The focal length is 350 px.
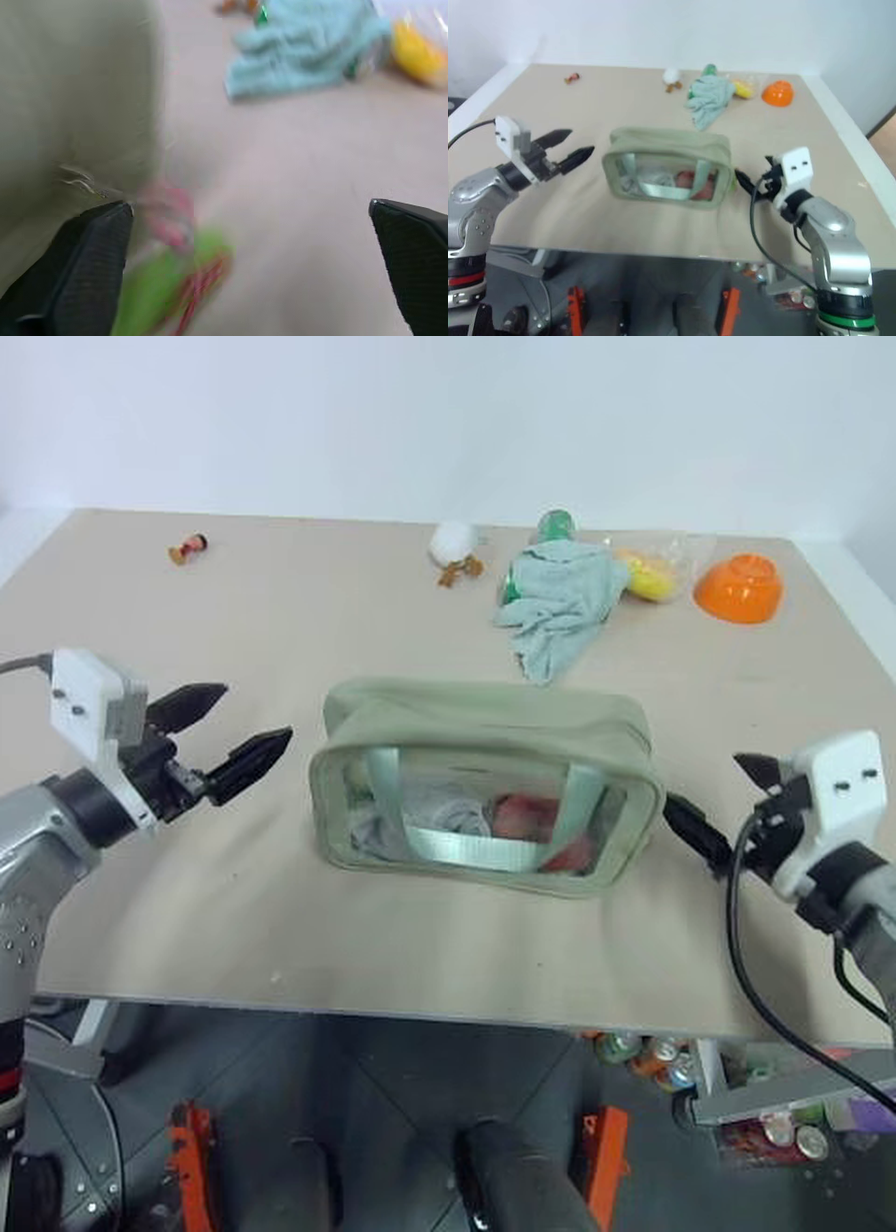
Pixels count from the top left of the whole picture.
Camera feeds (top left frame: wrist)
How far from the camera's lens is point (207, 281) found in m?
0.174

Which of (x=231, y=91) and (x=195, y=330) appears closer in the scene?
(x=195, y=330)

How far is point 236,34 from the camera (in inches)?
16.56

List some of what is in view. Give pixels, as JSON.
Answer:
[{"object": "green plush keychain", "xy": [161, 290]}]

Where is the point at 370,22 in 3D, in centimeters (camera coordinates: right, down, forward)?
(16.0, -15.8, 38.7)

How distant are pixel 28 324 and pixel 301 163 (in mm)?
232

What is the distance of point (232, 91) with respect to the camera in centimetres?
32.6

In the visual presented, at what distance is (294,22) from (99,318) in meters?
0.374

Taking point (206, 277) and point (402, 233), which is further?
point (206, 277)

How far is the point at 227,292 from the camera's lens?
0.563 ft

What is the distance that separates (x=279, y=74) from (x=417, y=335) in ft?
1.034

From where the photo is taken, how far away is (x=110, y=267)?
8.0cm

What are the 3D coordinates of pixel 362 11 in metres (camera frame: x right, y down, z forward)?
(0.147, -0.165, 0.375)

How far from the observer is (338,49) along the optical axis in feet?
1.250

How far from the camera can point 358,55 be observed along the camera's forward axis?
406 mm

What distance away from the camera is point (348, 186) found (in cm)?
25.6

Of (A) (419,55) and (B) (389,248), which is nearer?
(B) (389,248)

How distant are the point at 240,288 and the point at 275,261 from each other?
26 millimetres
